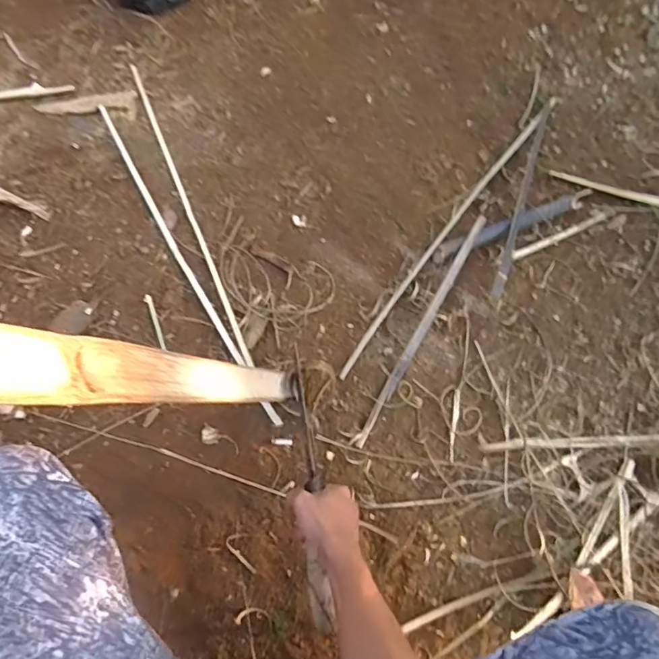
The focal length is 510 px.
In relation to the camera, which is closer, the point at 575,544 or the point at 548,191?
the point at 575,544

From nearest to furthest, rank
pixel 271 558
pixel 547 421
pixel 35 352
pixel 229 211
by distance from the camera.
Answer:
pixel 35 352
pixel 271 558
pixel 547 421
pixel 229 211

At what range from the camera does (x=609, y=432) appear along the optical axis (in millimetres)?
819

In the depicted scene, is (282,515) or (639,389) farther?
(639,389)

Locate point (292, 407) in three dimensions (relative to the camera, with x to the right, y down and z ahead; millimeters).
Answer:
(-60, 125, 818)

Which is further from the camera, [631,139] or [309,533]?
[631,139]

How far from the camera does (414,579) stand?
72.4 cm

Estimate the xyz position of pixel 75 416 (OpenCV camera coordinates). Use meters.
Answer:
(-0.409, 0.141, 0.822)

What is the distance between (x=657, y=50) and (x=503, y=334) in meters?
0.789

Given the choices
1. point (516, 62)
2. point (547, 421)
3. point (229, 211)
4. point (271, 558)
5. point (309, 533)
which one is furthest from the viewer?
point (516, 62)

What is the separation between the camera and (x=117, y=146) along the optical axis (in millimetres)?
995

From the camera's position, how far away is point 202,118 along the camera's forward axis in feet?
3.390

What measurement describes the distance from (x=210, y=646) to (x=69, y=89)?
1.051 m

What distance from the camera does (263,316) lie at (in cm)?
85.5

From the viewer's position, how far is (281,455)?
782 mm

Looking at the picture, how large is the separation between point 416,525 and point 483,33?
104.5 cm

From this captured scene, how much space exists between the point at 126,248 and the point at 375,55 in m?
0.668

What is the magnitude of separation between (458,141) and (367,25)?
361mm

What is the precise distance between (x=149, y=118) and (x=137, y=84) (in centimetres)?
9.5

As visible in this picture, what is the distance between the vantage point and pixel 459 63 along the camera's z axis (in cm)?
110.3

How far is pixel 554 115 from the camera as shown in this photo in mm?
1045

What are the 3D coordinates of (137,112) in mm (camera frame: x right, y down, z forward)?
(-388, -438, 1031)

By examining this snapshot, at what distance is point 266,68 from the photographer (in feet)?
3.552
